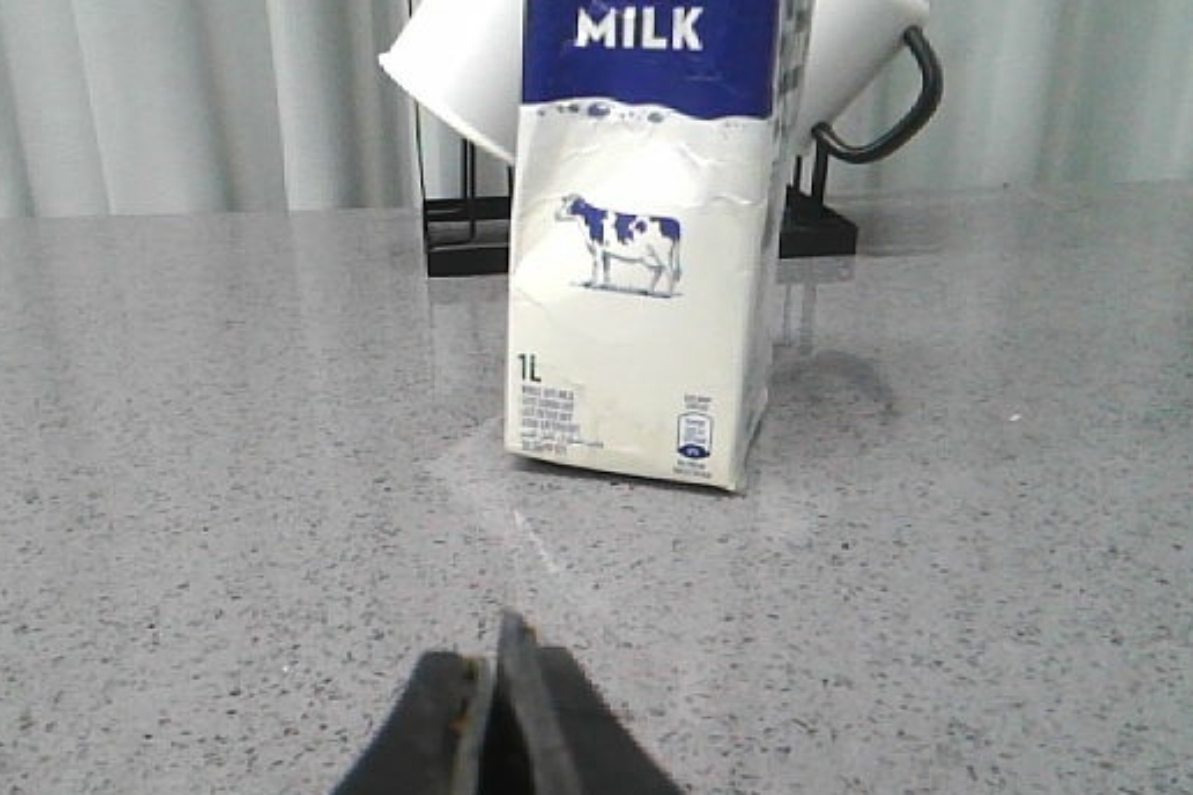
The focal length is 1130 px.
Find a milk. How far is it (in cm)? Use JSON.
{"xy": [657, 75], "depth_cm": 30.1}
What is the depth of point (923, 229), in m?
0.639
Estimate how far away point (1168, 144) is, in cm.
74.3
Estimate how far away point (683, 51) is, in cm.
29.6
